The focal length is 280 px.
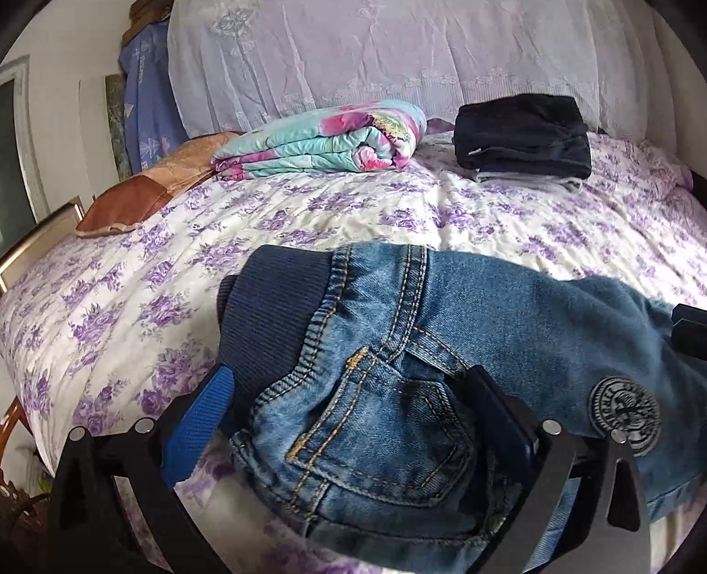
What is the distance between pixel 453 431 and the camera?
88 millimetres

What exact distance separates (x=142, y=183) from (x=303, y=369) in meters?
0.63

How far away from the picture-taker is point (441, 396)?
0.315 ft

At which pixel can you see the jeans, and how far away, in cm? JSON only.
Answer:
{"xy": [441, 337], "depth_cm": 10.7}

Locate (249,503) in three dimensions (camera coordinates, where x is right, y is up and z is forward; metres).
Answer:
(-0.043, -0.089, 0.083)

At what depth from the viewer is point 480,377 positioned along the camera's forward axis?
0.09 meters

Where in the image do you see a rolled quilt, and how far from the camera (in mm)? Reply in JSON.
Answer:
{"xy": [323, 139], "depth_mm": 476}

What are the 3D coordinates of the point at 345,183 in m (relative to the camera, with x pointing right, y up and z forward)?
(-0.012, 0.161, 0.412)

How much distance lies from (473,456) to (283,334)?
0.270ft

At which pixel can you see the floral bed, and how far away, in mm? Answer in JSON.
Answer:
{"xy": [350, 211], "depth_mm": 311}

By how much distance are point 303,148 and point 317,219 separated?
10.40 inches

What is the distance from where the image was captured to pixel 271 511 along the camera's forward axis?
0.266 ft

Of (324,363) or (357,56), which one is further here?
(357,56)

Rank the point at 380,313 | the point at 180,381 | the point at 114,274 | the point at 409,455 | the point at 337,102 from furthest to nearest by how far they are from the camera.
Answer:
the point at 337,102 → the point at 114,274 → the point at 180,381 → the point at 380,313 → the point at 409,455

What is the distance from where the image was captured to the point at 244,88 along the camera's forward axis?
738mm

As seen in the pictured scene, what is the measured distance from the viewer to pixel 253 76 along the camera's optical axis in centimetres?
70.6

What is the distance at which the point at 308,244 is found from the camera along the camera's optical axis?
26.7 centimetres

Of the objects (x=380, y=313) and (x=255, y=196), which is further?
(x=255, y=196)

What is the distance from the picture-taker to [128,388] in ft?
0.41

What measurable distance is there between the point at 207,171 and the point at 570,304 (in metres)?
0.72
